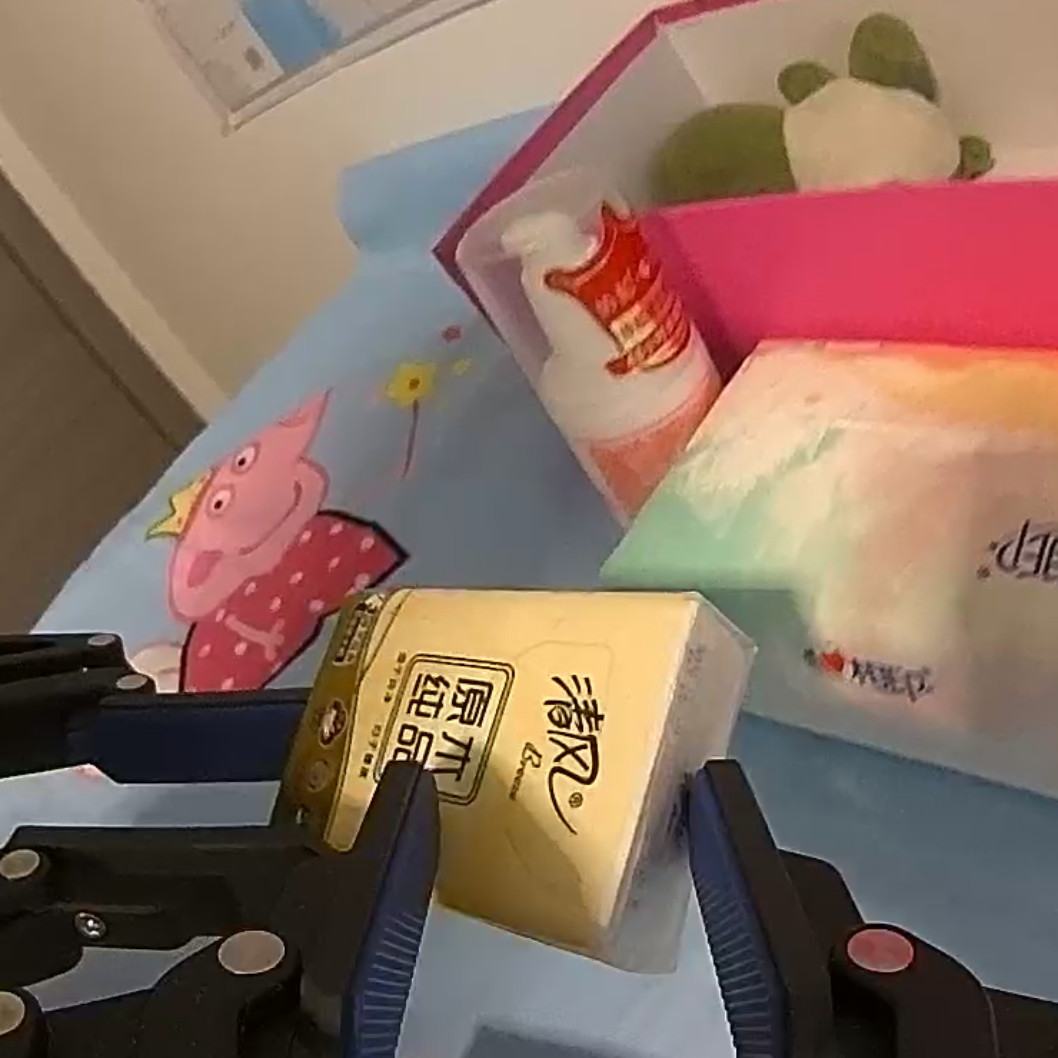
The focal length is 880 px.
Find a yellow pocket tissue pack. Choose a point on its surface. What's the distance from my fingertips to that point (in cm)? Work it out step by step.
Where the fingertips would meet: at (574, 800), depth ≈ 12.9 cm
Yellow pocket tissue pack: at (555, 718), depth ≈ 12.2 cm
Forward = object depth − fingertip depth = 12.2 − 12.9 = -0.7 cm
Right of the fingertips ≈ -0.3 cm
Down from the fingertips ≈ -1.4 cm
Straight-line distance = √(forward² + right² + down²) = √((-0.7)² + (-0.3)² + (-1.4)²) = 1.6 cm
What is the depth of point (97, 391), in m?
1.335
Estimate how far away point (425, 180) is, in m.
0.572
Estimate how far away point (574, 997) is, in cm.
18.4
